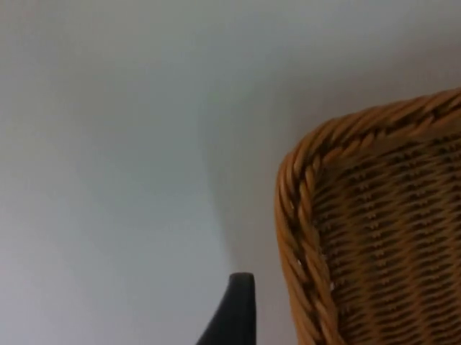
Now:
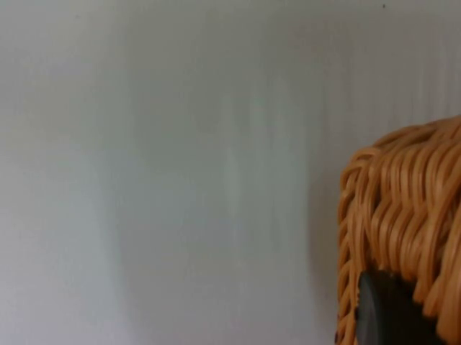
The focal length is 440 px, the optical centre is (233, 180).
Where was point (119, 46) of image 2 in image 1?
[204, 136]
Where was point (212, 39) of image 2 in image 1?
[276, 135]
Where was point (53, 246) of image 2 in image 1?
[133, 281]
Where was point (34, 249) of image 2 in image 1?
[119, 281]
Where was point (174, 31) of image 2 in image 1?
[247, 128]
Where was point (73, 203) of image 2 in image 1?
[153, 249]
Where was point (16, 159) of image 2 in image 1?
[119, 210]
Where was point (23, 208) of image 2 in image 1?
[117, 247]
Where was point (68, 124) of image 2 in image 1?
[159, 189]
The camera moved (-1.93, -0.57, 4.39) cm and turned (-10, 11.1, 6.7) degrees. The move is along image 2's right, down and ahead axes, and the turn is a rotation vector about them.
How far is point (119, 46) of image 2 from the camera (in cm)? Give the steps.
In image 1: (204, 136)
Lens distortion: small
Corrected for the turn = (204, 136) rotated by (10, -11.1, -6.7) degrees = (104, 62)
Shift in y = 62 - 46 = 16 px
Pixels from centre = 62 - 180 = -118 px
Depth = (focal length * move down - pixels from centre * move ahead) / shift = (440 * (-0.57) - (-118) * 4.39) / 16 = (-250.8 - (-518.02)) / 16 = 267.22 / 16 = 16.7 cm
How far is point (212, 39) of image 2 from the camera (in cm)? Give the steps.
In image 1: (276, 135)
Lens distortion: small
Corrected for the turn = (276, 135) rotated by (10, -11.1, -6.7) degrees = (180, 55)
Shift in x = 180 - 212 = -32 px
Pixels from centre = 180 - 233 = -53 px
Depth = (focal length * move right - pixels from centre * move ahead) / shift = (440 * (-1.93) - (-53) * 4.39) / (-32) = (-849.2 - (-232.67)) / (-32) = -616.53 / (-32) = 19.3 cm
